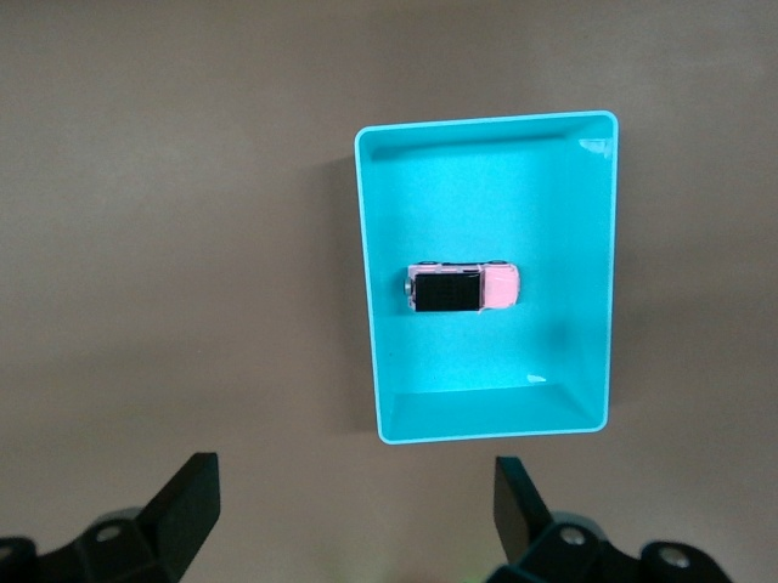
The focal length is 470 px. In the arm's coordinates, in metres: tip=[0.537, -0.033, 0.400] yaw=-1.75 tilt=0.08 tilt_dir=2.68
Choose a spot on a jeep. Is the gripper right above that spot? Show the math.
Jeep: pixel (463, 287)
Spot straight below the gripper: (387, 277)
Gap right in the image ≈ 0.084 m
Gap up in the image ≈ -0.004 m
Image right, in the arm's axes = (cos(yaw), sin(yaw)) = (cos(-1.75), sin(-1.75)) = (-0.178, -0.984)
Image up, in the arm's axes = (-sin(yaw), cos(yaw)) = (0.984, -0.178)
Move = gap right * image right + gap up * image up = 0.084 * (-0.178, -0.984) + (-0.004) * (0.984, -0.178) = (-0.019, -0.082) m
New position = tip + move = (0.537, -0.033) + (-0.019, -0.082) = (0.518, -0.115) m
Length of the move = sqrt((-0.019)^2 + (-0.082)^2) = 0.084 m
Lined up (within 0.02 m)? 0.084 >= 0.02, so no
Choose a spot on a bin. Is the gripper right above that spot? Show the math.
Bin: pixel (486, 123)
Spot straight below the gripper: (387, 277)
Gap right in the image ≈ 0.096 m
Gap up in the image ≈ 0.160 m
Image right, in the arm's axes = (cos(yaw), sin(yaw)) = (cos(-1.75), sin(-1.75)) = (-0.178, -0.984)
Image up, in the arm's axes = (-sin(yaw), cos(yaw)) = (0.984, -0.178)
Move = gap right * image right + gap up * image up = 0.096 * (-0.178, -0.984) + 0.160 * (0.984, -0.178) = (0.140, -0.123) m
New position = tip + move = (0.537, -0.033) + (0.140, -0.123) = (0.677, -0.156) m
Length of the move = sqrt(0.140^2 + (-0.123)^2) = 0.186 m
Lined up (within 0.02 m)? 0.186 >= 0.02, so no
